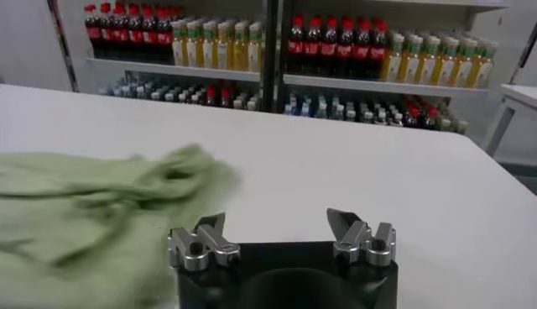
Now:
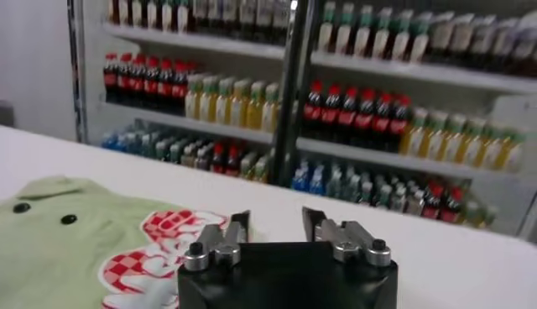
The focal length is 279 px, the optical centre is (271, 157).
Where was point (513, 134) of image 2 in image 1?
[484, 50]
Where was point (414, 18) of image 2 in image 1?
out of view
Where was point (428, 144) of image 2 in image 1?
[406, 67]
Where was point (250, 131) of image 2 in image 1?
[238, 72]
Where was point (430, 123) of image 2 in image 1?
[408, 46]
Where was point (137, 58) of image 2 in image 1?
[116, 7]
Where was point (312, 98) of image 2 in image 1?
[295, 33]
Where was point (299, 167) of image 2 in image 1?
[288, 102]
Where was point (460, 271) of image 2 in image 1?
[402, 156]
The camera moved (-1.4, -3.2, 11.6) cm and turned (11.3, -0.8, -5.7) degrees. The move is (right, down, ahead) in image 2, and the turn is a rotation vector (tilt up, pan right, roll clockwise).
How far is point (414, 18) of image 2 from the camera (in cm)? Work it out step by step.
Same point in image 1: out of view, so can't triangulate
Estimated depth ~ 107.9 cm
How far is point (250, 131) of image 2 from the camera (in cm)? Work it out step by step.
Same point in image 1: (238, 72)
Lens distortion: small
With the camera's turn undone = (238, 72) rotated by (-11.3, 0.8, 5.7) degrees = (249, 127)
Shift in y = 127 - 131 = -4 px, too small to triangulate
Estimated depth ~ 122.5 cm
